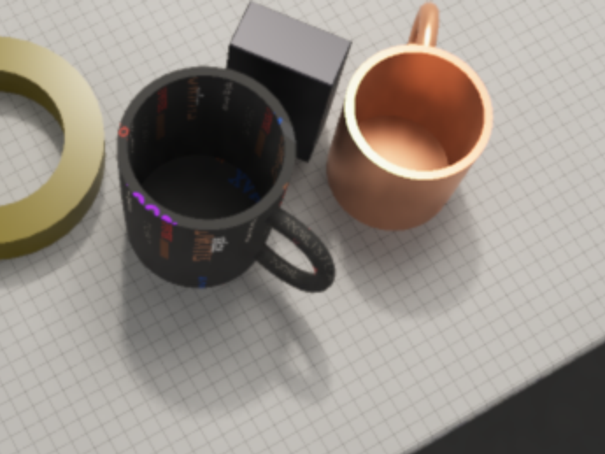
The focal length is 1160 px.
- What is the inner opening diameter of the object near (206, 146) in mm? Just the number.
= 71
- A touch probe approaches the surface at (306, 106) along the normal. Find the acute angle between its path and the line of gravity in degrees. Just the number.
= 90
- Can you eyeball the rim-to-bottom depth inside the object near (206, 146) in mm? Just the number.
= 80
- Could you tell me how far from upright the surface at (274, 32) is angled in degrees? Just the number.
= 90
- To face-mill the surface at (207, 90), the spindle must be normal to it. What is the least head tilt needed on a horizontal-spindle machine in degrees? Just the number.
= 1
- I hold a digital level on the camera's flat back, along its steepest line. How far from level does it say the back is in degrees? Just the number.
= 23
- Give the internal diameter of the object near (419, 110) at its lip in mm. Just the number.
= 63
